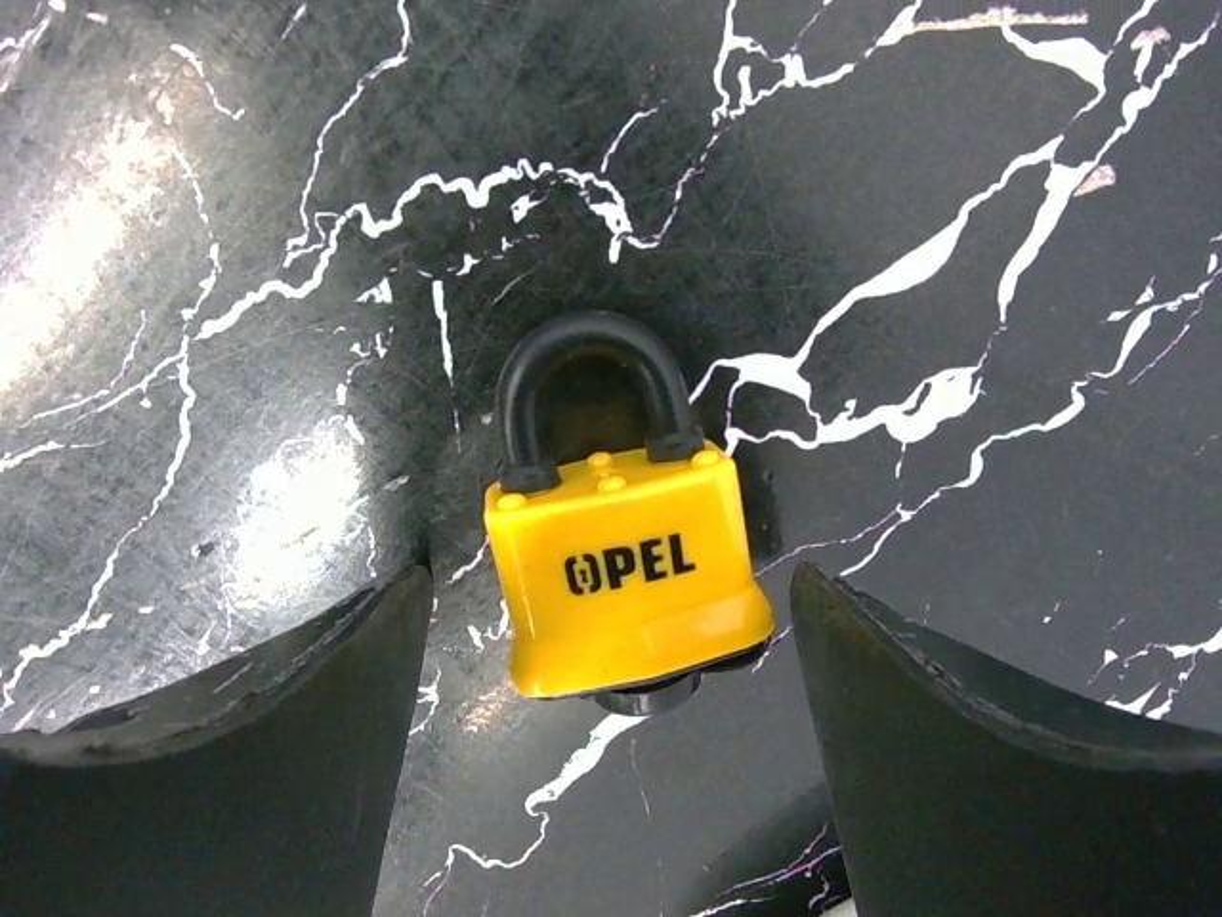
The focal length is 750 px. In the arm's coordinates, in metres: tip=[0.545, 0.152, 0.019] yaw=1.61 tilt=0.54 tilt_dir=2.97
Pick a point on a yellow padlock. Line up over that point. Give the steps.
Yellow padlock: pixel (634, 597)
Where the gripper would land: (609, 564)
Gap right in the image: about 0.001 m
Gap up in the image: about 0.005 m, after correcting for the viewing angle (in raw pixels, the point is below the landing spot)
Image right, in the arm's axes = (cos(yaw), sin(yaw)) = (cos(1.61), sin(1.61)) = (-0.039, 0.999)
Image up, in the arm's axes = (-sin(yaw), cos(yaw)) = (-0.999, -0.039)
Move = gap right * image right + gap up * image up = 0.001 * (-0.039, 0.999) + 0.005 * (-0.999, -0.039) = (-0.005, 0.001) m
New position = tip + move = (0.545, 0.152) + (-0.005, 0.001) = (0.540, 0.153) m
Distance to move = sqrt((-0.005)^2 + 0.001^2) = 0.005 m
Lined up to begin with (within 0.02 m)? 0.005 < 0.02, so yes
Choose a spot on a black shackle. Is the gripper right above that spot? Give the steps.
Black shackle: pixel (579, 335)
Where the gripper would land: (609, 564)
Gap right in the image: about -0.005 m
Gap up in the image: about 0.045 m
Image right, in the arm's axes = (cos(yaw), sin(yaw)) = (cos(1.61), sin(1.61)) = (-0.039, 0.999)
Image up, in the arm's axes = (-sin(yaw), cos(yaw)) = (-0.999, -0.039)
Move = gap right * image right + gap up * image up = -0.005 * (-0.039, 0.999) + 0.045 * (-0.999, -0.039) = (-0.045, -0.007) m
New position = tip + move = (0.545, 0.152) + (-0.045, -0.007) = (0.500, 0.145) m
Distance to move = sqrt((-0.045)^2 + (-0.007)^2) = 0.046 m
Lined up (within 0.02 m)? 0.046 >= 0.02, so no
